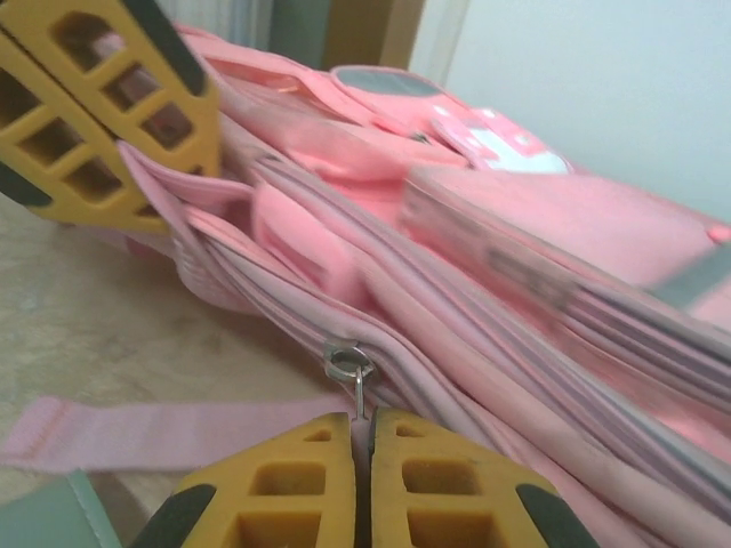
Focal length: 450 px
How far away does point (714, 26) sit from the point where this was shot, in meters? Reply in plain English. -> Depth: 0.458 metres.
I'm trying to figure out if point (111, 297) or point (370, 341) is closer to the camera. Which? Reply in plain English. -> That would be point (370, 341).
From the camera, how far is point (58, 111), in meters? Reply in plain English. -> Estimated at 0.092 metres.
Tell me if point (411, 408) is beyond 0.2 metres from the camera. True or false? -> false
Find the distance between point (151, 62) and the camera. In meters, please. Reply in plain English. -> The depth is 0.095 metres.
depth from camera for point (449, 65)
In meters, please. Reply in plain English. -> Point (449, 65) sits about 0.631 metres away.
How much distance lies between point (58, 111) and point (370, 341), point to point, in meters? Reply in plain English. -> Close to 0.081 metres.
